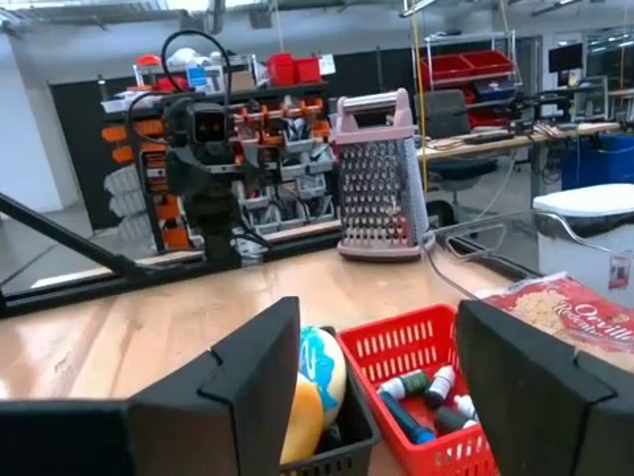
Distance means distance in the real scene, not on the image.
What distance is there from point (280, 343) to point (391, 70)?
5.477 metres

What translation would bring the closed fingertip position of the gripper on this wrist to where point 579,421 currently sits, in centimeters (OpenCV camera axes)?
(2.2, 0.7, -5.0)

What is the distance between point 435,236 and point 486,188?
307.7 centimetres

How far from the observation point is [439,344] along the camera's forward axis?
39.7 cm

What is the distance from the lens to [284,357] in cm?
8.7

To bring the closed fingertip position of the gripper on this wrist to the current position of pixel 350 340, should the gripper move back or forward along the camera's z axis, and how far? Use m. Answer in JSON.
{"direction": "forward", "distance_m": 0.273}

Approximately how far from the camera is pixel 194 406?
0.055m

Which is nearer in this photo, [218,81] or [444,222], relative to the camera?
[444,222]

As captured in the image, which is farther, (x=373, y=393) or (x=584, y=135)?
(x=584, y=135)

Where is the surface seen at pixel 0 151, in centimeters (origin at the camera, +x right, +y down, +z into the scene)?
(-337.3, -92.4, 465.9)

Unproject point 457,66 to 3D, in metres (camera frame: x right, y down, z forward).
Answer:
(1.590, -1.927, 4.735)

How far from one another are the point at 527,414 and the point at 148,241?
9.688ft

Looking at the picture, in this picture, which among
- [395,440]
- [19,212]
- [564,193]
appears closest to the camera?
[395,440]

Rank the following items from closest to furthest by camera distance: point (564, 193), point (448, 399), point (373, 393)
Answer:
point (373, 393) < point (448, 399) < point (564, 193)

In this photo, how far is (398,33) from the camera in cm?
517.7

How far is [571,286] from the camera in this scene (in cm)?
39.1

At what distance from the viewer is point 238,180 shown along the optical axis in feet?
1.994

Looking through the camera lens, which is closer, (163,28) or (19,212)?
(19,212)

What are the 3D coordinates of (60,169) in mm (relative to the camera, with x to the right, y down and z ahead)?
(-2846, -755, 4826)

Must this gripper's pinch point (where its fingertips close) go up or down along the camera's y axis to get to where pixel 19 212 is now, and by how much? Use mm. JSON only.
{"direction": "up", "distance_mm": 58}

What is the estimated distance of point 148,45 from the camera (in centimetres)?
476.2

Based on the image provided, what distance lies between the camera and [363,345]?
1.260 ft

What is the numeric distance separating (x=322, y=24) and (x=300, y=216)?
338.7 centimetres

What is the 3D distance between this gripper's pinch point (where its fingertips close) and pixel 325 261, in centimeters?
62.5

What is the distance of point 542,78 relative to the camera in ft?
16.495

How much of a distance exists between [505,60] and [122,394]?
5.387 meters

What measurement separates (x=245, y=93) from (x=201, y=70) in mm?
255
